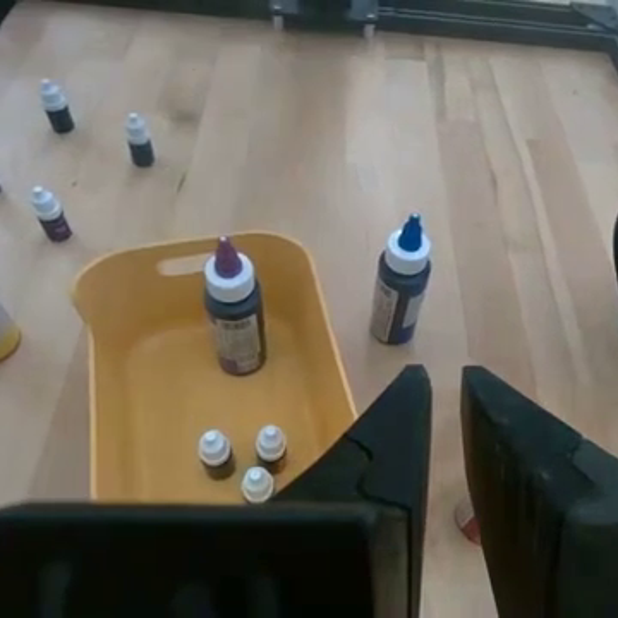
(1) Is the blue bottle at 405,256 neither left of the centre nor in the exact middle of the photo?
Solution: yes
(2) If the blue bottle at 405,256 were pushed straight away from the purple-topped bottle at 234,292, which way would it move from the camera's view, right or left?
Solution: right
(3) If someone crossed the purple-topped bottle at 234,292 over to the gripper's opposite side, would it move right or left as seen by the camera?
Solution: right
